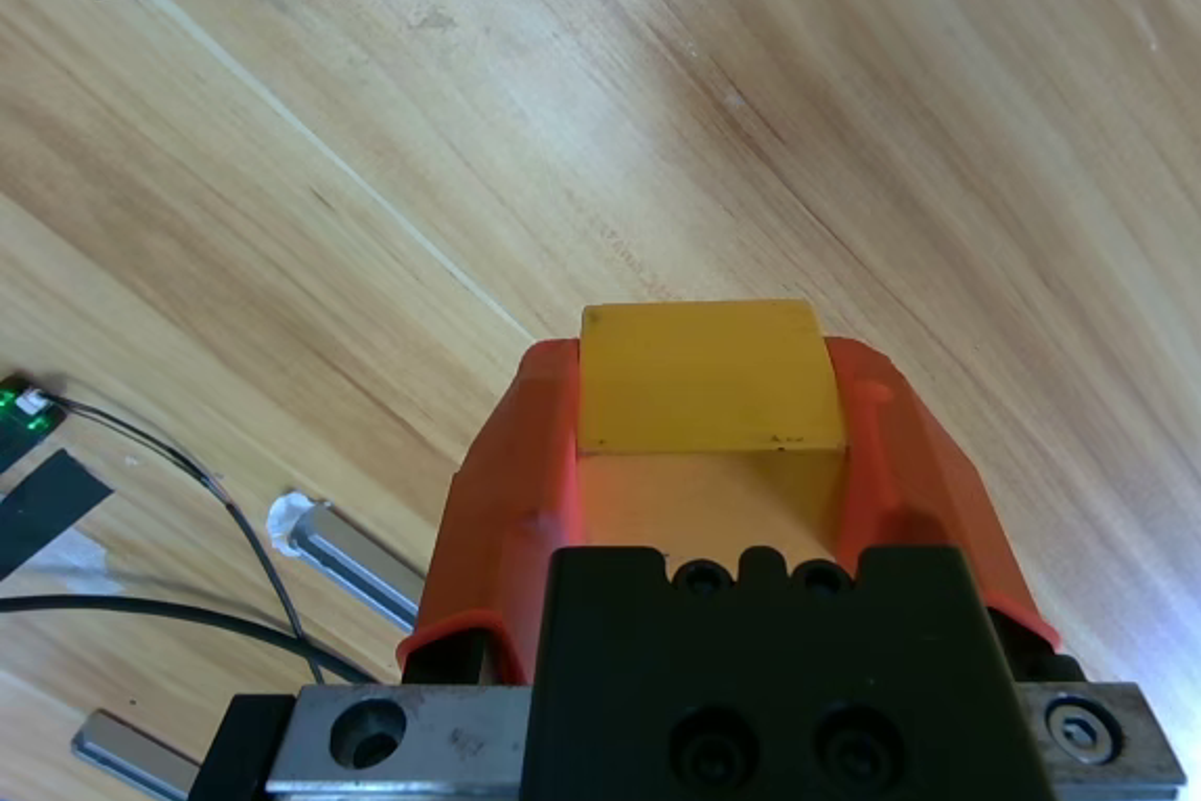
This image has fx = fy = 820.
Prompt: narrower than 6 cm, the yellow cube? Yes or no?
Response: yes

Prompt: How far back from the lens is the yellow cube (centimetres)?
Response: 13.1 cm

